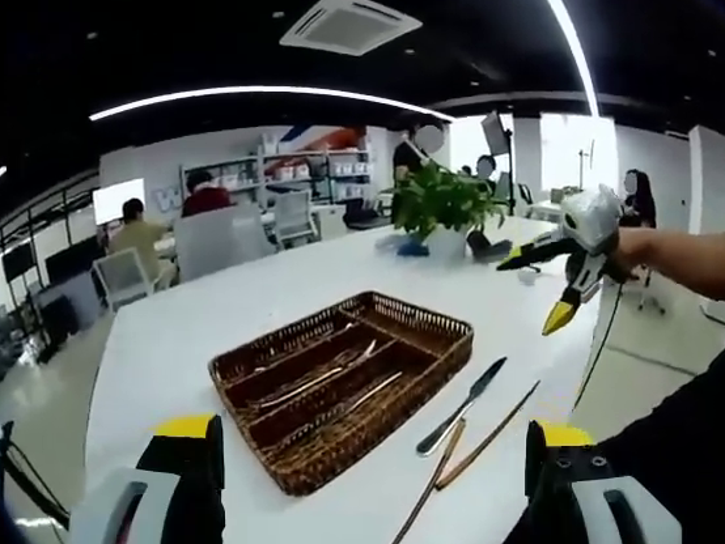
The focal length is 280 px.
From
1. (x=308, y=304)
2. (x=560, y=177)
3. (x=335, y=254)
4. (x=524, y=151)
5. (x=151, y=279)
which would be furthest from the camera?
(x=524, y=151)

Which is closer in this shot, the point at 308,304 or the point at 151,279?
the point at 308,304

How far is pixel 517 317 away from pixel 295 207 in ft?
8.393

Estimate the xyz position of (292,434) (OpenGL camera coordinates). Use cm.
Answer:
(-9.0, -19.9, -29.2)

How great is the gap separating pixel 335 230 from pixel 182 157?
299.0 centimetres

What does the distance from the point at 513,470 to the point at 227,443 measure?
1.125ft

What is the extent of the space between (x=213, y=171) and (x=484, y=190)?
4.262 metres

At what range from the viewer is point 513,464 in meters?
0.210

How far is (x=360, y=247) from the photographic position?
115.7cm

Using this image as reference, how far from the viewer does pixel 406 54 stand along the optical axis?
246.9 centimetres

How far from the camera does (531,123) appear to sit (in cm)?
371.4

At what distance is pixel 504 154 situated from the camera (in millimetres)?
1787

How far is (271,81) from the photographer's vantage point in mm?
2785

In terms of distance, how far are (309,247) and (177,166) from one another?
3811 mm

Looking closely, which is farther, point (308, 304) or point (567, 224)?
point (308, 304)

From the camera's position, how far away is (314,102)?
4.009 m

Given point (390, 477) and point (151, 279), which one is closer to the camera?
point (390, 477)

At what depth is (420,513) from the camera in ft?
0.595

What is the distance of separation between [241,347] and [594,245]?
52.9cm

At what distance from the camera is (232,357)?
394mm

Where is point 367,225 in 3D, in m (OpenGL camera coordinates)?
(0.032, 0.343, -2.030)

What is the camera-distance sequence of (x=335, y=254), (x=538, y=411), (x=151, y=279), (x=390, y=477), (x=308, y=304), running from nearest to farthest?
(x=390, y=477), (x=538, y=411), (x=308, y=304), (x=335, y=254), (x=151, y=279)

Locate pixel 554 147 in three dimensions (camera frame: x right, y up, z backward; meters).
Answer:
(3.226, 2.217, -3.546)
